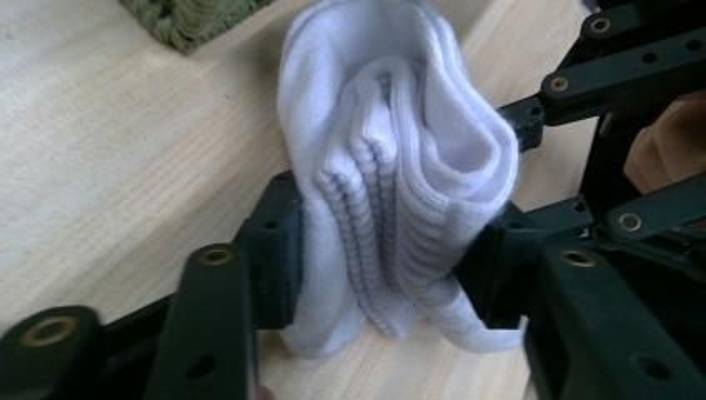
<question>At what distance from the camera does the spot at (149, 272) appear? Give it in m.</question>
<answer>0.085 m.</answer>
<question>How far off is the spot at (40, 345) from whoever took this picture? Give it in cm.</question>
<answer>5.0 cm.</answer>
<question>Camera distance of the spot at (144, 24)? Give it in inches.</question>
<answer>3.7 in.</answer>
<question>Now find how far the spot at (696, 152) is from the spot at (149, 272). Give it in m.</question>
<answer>0.179 m.</answer>
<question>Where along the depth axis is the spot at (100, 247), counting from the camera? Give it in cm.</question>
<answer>8.1 cm.</answer>
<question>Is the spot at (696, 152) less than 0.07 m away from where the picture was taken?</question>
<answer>No.</answer>
